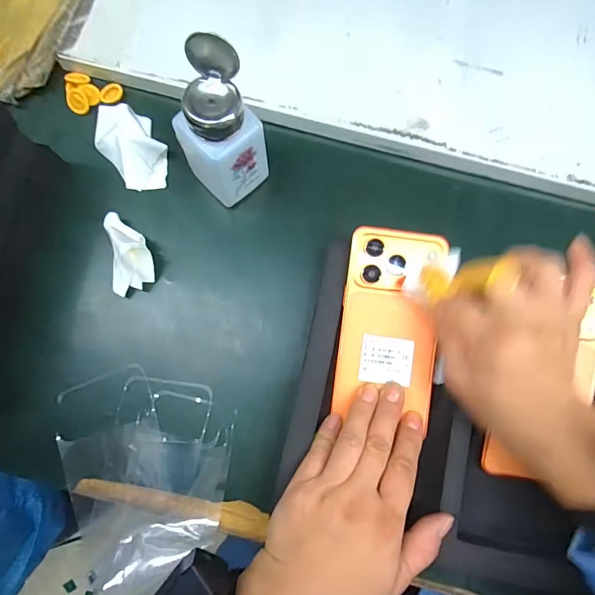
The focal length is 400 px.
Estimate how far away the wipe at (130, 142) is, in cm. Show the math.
Edge pixels: (100, 105), (165, 188)
True size: about 9.3 cm
Size in pixels = sqrt((165 - 100)^2 + (188 - 105)^2) = 105 px
Distance = focal length * true size / size in pixels = 400 * 9.3 / 105 = 35.4 cm
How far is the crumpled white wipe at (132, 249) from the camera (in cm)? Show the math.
Edge pixels: (112, 212), (125, 297)
True size: about 7.2 cm
Size in pixels = sqrt((125 - 112)^2 + (297 - 212)^2) = 86 px
Distance = focal length * true size / size in pixels = 400 * 7.2 / 86 = 33.5 cm
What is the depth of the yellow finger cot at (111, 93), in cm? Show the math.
Edge pixels: (99, 93), (123, 93)
True size: about 2.2 cm
Size in pixels = 123 - 99 = 24 px
Distance = focal length * true size / size in pixels = 400 * 2.2 / 24 = 36.7 cm
